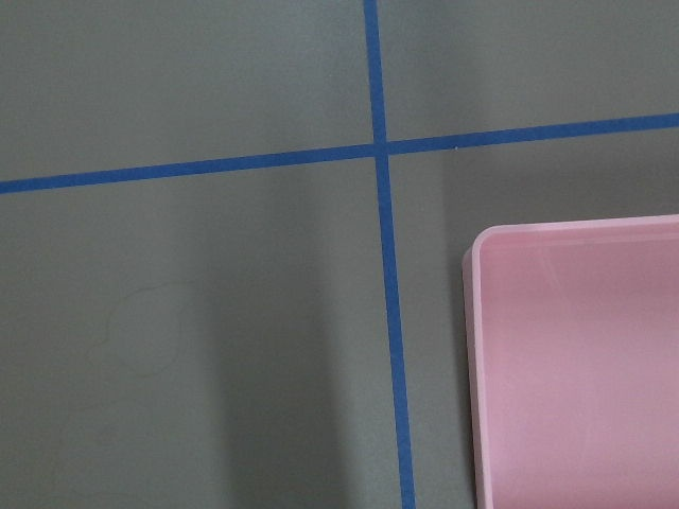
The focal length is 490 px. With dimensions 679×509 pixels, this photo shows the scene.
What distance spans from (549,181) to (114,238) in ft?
1.119

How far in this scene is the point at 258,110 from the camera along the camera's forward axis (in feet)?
1.263

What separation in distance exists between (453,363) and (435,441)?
6.1 cm

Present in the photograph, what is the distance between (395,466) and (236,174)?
256 mm

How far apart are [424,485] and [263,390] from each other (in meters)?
0.141

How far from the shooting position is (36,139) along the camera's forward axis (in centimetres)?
40.2

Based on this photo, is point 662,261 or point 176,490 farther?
point 176,490

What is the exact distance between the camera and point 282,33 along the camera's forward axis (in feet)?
1.258

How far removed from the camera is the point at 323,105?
0.380 meters

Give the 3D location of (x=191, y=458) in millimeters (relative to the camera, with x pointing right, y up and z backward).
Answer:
(-118, -163, -387)

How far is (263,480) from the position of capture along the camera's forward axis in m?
0.382

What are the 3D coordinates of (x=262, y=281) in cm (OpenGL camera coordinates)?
(-6.1, -2.2, -38.4)

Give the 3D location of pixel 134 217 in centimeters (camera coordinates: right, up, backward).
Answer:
(-16.6, 2.8, -39.4)

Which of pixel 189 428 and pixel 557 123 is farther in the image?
pixel 189 428

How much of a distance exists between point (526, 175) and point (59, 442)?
1.396 feet

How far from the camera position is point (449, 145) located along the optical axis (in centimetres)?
37.1

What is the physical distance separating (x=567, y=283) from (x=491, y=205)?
0.079 m

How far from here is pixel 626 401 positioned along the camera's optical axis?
1.160ft

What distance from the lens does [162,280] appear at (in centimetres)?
39.1

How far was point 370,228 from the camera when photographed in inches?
14.80

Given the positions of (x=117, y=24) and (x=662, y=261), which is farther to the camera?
(x=117, y=24)
